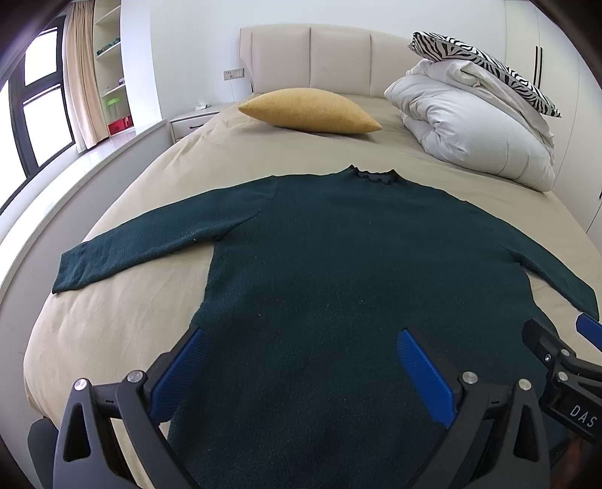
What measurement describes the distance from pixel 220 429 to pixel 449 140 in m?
0.748

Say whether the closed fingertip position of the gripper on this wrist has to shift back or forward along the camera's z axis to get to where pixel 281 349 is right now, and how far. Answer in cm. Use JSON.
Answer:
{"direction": "forward", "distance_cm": 6.6}

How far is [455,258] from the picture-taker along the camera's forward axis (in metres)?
0.275

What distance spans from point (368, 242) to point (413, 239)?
0.072 m

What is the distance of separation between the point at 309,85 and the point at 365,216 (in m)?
1.592

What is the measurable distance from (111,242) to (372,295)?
402 millimetres

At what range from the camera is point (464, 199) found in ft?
1.292

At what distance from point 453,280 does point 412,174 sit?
299 millimetres

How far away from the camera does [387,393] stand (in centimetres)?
16.7

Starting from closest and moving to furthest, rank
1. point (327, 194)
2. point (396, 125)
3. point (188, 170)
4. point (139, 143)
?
point (327, 194) < point (188, 170) < point (396, 125) < point (139, 143)

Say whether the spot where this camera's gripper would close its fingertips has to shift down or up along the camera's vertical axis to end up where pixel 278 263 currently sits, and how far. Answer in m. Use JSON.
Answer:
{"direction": "up", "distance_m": 0.030}

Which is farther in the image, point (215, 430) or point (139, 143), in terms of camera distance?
point (139, 143)

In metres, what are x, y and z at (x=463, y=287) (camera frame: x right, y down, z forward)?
(0.206, 0.036, 0.241)

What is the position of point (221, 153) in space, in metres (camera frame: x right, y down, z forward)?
(-0.201, -0.266, 0.509)

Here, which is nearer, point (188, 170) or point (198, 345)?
point (198, 345)

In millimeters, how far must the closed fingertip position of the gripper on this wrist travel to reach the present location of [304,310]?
96

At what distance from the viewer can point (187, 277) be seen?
0.247 m

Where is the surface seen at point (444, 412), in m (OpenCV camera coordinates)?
(0.051, 0.055, 0.057)

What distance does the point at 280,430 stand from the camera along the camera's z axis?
146 mm

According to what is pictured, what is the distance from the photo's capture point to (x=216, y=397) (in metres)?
0.162

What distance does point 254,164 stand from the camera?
45.2cm

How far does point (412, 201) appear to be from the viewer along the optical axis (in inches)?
14.66

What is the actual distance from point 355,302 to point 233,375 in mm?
141

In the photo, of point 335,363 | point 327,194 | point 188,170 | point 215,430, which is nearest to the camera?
point 215,430

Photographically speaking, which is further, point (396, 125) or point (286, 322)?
point (396, 125)

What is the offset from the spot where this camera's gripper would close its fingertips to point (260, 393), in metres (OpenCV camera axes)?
(-0.034, 0.078, 0.038)

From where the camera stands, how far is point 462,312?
21.8 cm
